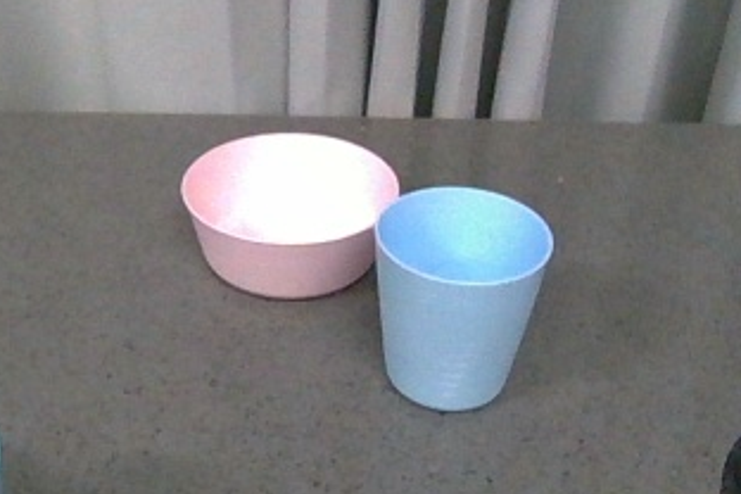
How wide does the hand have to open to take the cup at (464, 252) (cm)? I'd estimate 6.5 centimetres.
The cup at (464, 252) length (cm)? I'd put the cup at (464, 252) at 10.3 centimetres.
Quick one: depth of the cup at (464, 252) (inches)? Estimated at 17.9 inches.
